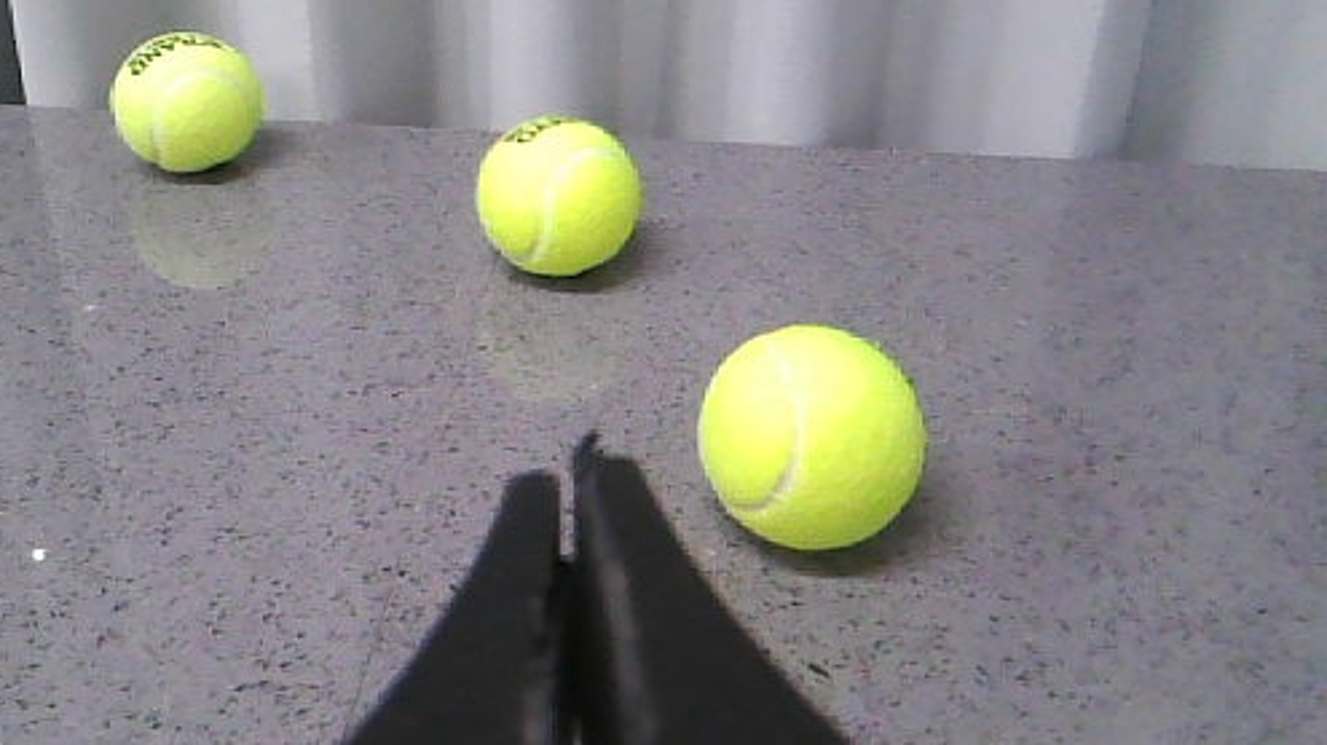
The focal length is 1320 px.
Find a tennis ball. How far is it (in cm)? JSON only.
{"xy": [813, 419], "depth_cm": 37.5}
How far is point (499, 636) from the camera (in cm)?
8.5
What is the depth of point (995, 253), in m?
0.582
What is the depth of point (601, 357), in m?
0.500
